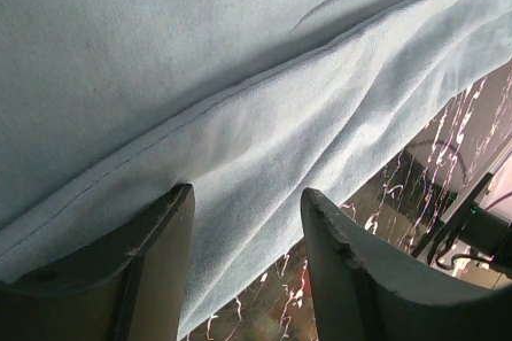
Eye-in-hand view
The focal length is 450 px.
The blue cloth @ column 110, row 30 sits 6.9 cm from the gripper's fingertips.
